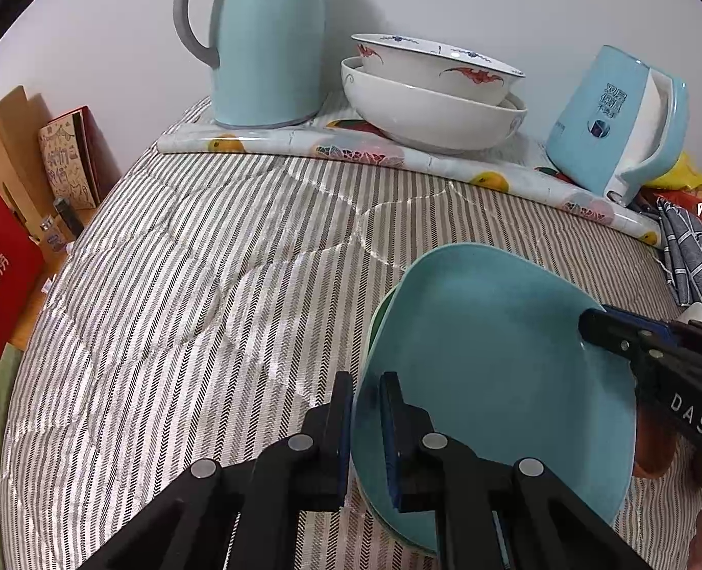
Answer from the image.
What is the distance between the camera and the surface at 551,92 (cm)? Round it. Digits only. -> 33
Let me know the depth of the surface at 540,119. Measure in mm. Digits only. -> 364
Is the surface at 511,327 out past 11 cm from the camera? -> Yep.
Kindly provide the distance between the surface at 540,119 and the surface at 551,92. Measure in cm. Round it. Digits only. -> 5
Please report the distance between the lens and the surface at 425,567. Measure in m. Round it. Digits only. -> 0.10
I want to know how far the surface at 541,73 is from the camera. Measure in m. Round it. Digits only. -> 0.31
